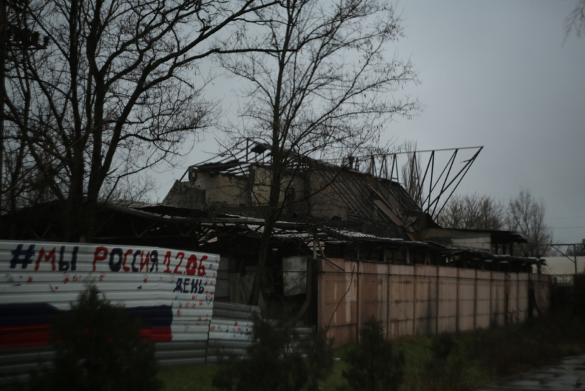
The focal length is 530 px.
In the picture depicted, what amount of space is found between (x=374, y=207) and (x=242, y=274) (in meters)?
14.7

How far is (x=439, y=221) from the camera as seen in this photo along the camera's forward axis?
189 ft

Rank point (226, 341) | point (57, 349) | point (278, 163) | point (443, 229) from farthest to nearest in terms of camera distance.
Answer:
point (443, 229), point (278, 163), point (226, 341), point (57, 349)

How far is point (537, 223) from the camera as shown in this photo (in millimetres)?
72062

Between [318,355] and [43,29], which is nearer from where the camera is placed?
[318,355]

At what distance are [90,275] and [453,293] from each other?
1805 cm

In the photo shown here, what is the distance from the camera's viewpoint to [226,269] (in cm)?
1962

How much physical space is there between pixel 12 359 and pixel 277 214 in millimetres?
7212

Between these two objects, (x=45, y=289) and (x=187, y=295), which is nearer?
(x=45, y=289)

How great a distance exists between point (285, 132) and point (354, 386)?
23.0ft

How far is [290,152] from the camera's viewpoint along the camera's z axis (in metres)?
13.0

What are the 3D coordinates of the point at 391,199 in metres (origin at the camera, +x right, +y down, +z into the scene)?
(7.07, 0.29, 37.94)

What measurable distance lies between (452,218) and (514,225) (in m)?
17.4

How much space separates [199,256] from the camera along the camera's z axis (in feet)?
35.2

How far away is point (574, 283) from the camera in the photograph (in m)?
32.8

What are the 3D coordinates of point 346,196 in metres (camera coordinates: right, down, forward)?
(2.97, 0.08, 29.30)

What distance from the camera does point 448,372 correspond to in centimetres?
1065

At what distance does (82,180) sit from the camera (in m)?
12.0

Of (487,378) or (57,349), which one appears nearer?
(57,349)

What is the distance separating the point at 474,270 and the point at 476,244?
10.2 meters

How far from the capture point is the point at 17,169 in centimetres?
993

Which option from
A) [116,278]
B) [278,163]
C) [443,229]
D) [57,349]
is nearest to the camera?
[57,349]

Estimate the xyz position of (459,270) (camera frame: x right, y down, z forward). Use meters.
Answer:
(7.43, 3.34, 23.75)
